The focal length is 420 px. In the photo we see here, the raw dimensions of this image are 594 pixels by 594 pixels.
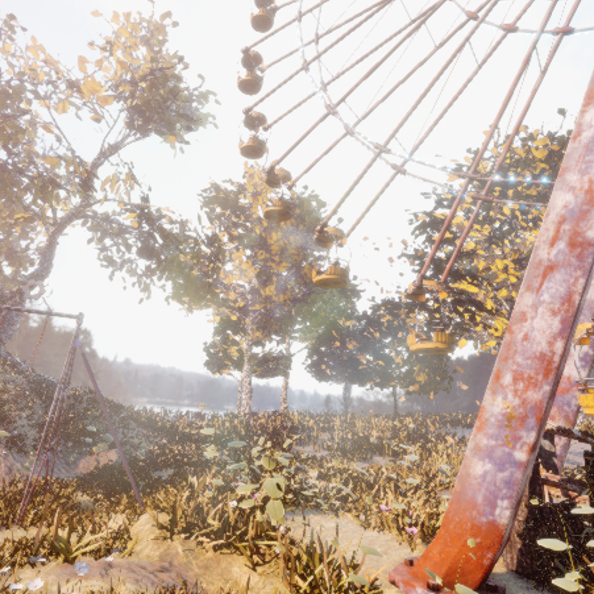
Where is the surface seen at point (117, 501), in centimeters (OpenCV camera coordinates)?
(-685, 760, 1627)

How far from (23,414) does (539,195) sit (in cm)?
3177

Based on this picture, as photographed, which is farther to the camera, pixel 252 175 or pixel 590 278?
pixel 252 175

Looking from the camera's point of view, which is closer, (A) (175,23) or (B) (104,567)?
(B) (104,567)

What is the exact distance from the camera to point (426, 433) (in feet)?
123

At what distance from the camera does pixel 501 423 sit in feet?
35.2

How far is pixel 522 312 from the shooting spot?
11.3 meters

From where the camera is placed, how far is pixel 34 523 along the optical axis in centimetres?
1157

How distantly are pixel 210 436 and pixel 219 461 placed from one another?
5893 mm

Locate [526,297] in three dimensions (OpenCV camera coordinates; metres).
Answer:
(5.83, -0.09, 11.42)

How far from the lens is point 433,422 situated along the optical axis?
44238 millimetres

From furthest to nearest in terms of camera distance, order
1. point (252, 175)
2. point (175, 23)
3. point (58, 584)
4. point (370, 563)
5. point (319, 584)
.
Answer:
point (252, 175) → point (175, 23) → point (370, 563) → point (319, 584) → point (58, 584)

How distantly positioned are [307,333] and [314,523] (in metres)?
49.6

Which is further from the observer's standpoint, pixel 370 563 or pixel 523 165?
pixel 523 165

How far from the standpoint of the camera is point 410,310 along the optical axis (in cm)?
3066

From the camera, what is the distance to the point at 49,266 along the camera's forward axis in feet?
96.6

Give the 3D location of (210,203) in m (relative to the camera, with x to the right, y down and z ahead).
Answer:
(-10.04, -10.82, 46.36)

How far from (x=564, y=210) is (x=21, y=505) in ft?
55.0

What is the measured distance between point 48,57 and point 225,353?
3362cm

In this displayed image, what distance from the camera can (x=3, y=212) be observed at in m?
30.5

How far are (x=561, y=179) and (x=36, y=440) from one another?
2465cm

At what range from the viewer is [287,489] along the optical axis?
16.8 meters

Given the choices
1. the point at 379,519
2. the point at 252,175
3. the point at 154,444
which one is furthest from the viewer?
the point at 252,175
